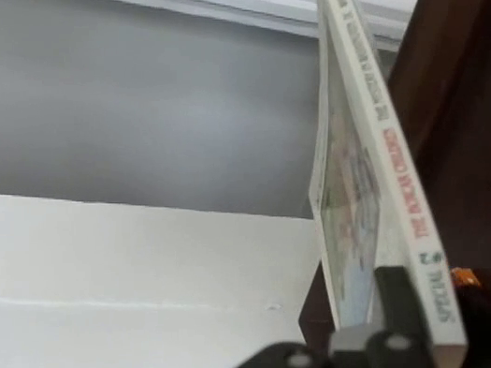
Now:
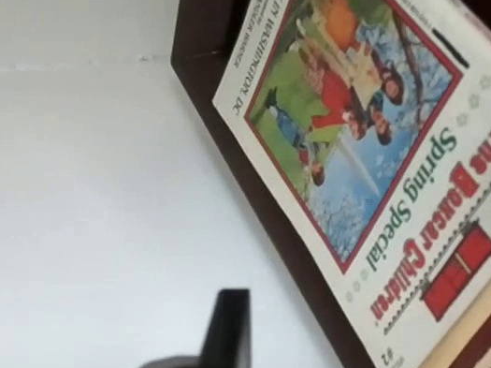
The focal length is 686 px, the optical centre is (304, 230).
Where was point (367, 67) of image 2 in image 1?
out of view
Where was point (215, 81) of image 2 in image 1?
hidden
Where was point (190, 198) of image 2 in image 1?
out of view
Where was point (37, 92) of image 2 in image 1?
[177, 330]
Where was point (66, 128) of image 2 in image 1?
out of view
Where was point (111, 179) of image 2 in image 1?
out of view
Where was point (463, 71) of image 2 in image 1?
out of view
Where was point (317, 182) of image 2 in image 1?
out of view
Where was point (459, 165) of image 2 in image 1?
out of view
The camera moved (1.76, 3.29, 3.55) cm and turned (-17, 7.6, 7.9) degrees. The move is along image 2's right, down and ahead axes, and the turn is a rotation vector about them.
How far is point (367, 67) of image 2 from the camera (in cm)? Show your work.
Match in image 1: out of view, so can't triangulate
Estimated depth ≈ 27.0 cm
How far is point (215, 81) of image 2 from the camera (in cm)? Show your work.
Match in image 1: hidden, so can't triangulate
Estimated depth ≈ 41.6 cm
